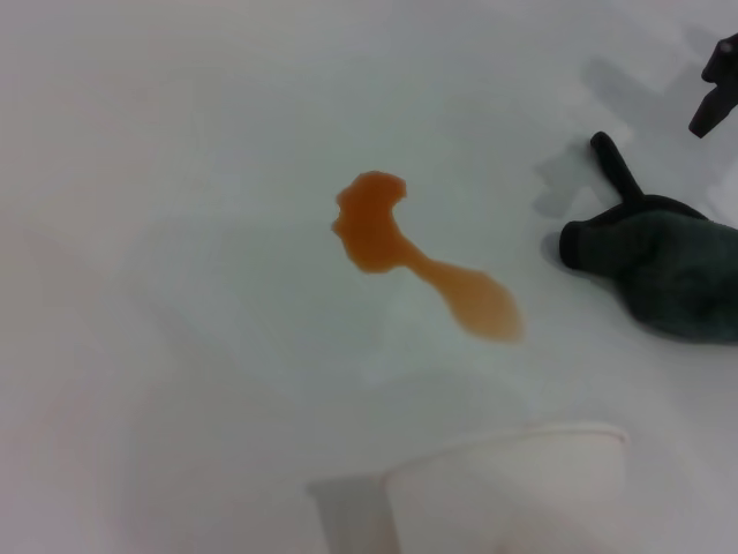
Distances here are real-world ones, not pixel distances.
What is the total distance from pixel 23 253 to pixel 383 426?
5.20 inches

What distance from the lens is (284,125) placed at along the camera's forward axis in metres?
0.315

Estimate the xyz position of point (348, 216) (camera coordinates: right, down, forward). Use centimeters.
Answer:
(-0.5, -2.7, 29.6)

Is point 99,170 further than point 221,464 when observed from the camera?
Yes

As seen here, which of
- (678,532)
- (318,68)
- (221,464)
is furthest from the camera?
(318,68)

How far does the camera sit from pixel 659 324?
1.042 feet

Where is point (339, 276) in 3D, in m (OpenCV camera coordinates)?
(-0.009, -0.002, 0.275)

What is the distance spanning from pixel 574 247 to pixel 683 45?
0.303m

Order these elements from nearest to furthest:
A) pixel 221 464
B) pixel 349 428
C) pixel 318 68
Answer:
pixel 221 464 → pixel 349 428 → pixel 318 68

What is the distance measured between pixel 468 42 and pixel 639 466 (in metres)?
0.261

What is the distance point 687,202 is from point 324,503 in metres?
0.290

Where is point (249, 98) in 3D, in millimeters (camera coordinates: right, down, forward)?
(-50, -82, 317)

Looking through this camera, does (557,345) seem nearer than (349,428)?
No

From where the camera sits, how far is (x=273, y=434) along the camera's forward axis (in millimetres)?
225

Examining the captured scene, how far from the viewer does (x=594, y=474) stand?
26.2 cm

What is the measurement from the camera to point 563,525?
9.64 inches

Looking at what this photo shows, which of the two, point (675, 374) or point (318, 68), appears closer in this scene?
point (675, 374)

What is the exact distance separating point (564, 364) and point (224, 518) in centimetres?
15.4

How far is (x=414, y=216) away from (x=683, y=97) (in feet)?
0.887

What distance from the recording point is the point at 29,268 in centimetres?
22.9

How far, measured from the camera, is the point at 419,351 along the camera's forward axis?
267 mm

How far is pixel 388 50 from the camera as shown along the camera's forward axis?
1.249 feet

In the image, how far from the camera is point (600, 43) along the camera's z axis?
479mm
